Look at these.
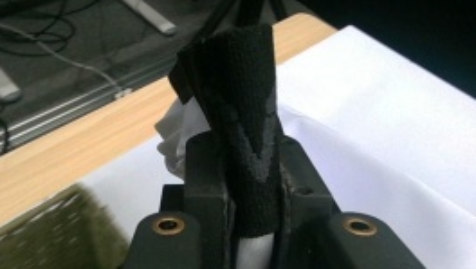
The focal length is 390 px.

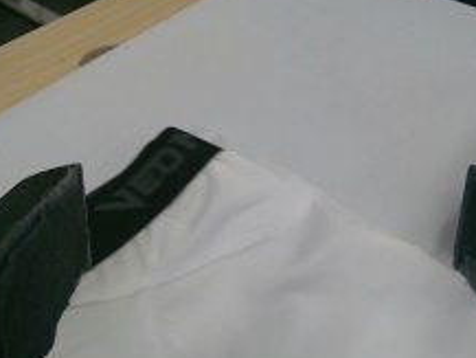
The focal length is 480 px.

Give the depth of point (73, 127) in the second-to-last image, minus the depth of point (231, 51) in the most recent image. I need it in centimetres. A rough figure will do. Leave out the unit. 14
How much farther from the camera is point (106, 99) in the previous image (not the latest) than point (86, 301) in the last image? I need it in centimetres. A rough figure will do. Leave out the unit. 120
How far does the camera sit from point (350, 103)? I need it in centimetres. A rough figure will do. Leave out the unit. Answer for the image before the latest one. 59
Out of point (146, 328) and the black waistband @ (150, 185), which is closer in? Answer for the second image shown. point (146, 328)
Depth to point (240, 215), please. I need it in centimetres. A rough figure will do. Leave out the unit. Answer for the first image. 8
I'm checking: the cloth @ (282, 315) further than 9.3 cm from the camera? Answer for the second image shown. Yes.
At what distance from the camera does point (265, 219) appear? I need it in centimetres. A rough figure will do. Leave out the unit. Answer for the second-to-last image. 8
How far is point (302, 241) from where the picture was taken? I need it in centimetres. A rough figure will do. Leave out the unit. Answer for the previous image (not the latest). 8
